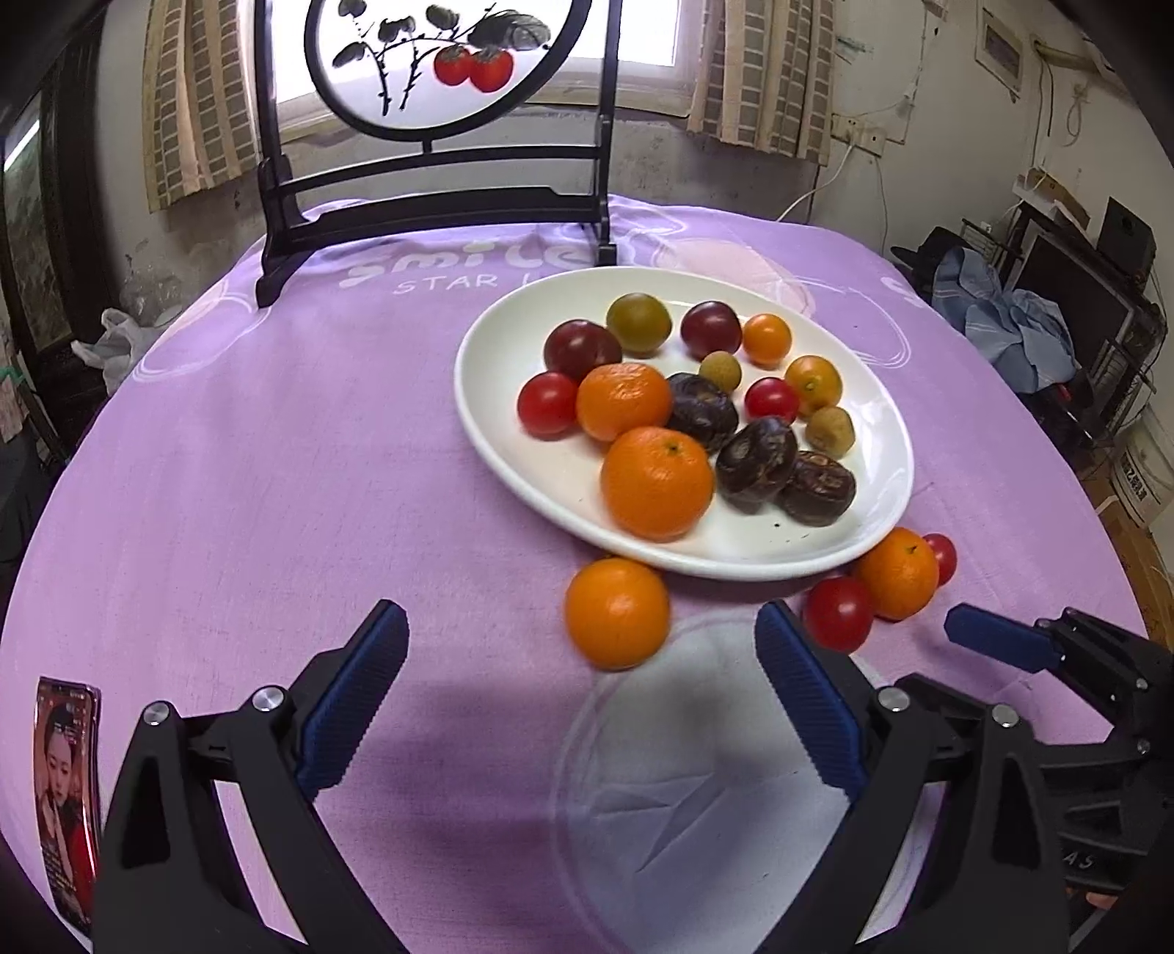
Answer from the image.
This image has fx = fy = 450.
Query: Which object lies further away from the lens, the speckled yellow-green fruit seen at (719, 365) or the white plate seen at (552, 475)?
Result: the speckled yellow-green fruit
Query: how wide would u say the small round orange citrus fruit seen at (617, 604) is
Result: ~0.04 m
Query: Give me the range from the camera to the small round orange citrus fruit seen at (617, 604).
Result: ~0.14 m
